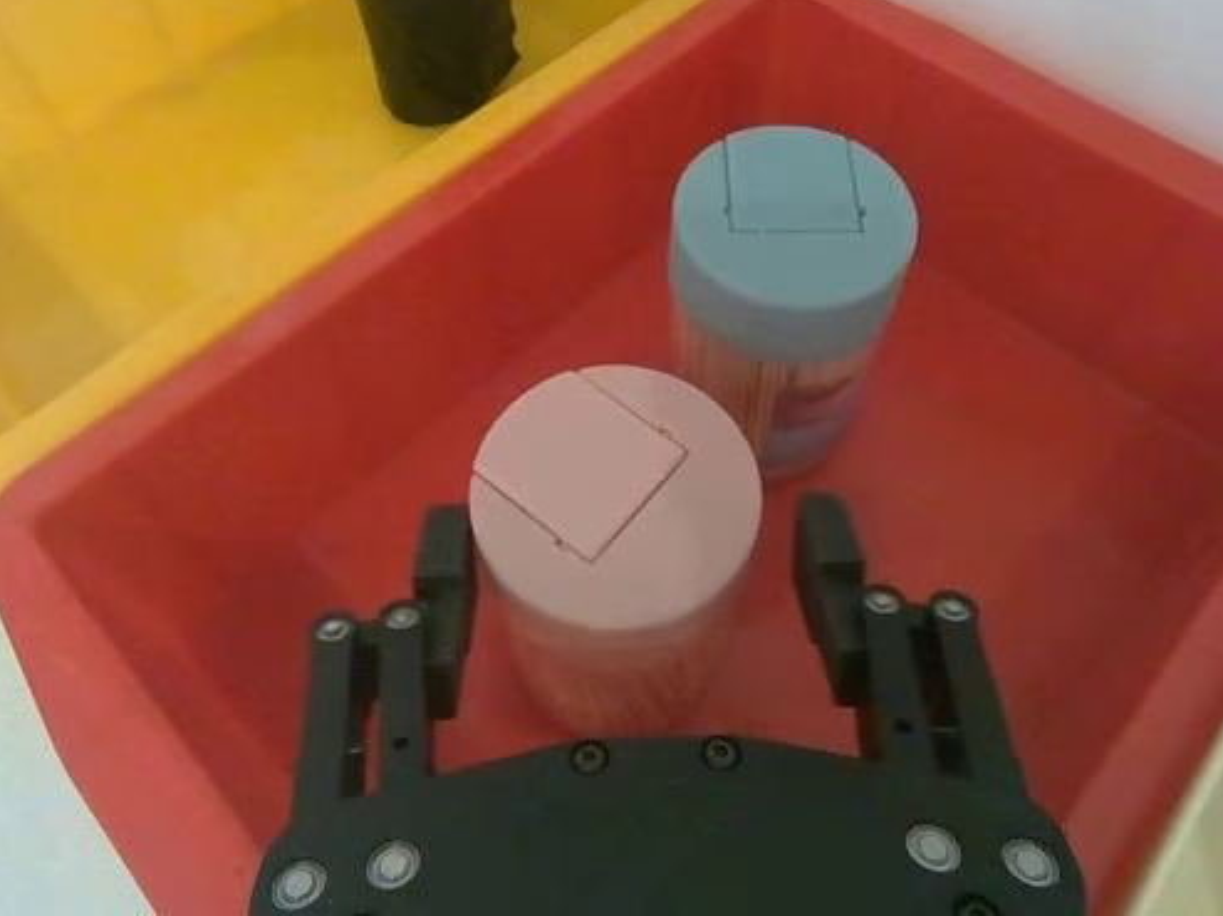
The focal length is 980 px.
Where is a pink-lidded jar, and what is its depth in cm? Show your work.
Location: (615, 493)
Opposite edges: (481, 550), (751, 550)
Span in the image = 751 − 481 = 270 px
True span ≈ 4.4 cm
Depth = focal length × true span ÷ span in the image = 980 × 4.4 ÷ 270 = 16.0 cm
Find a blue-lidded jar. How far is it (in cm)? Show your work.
Location: (795, 229)
Opposite edges: (673, 253), (877, 335)
Span in the image = √((877 − 673)² + (335 − 253)²) = 220 px
True span ≈ 4.6 cm
Depth = focal length × true span ÷ span in the image = 980 × 4.6 ÷ 220 = 20.5 cm
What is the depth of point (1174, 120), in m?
0.242
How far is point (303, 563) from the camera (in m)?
0.244
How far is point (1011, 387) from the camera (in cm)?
26.8
